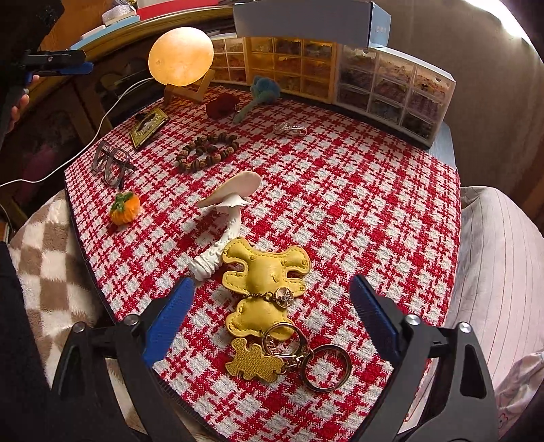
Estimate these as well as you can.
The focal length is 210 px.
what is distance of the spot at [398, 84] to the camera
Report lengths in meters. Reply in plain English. The photo places the spot at [398, 84] at a depth of 0.210 meters.
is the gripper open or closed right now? the gripper is open.
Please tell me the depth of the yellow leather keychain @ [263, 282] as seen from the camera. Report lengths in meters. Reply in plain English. From where the picture was taken, the yellow leather keychain @ [263, 282] is about 0.126 meters away.
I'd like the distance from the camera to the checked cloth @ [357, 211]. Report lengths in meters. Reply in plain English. The camera is separated from the checked cloth @ [357, 211] by 0.173 meters.
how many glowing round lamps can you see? there is one glowing round lamp.
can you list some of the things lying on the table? yellow keychain, beaded bracelet, glasses, small orange pumpkin-like thing, white curvy object
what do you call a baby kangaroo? a joey
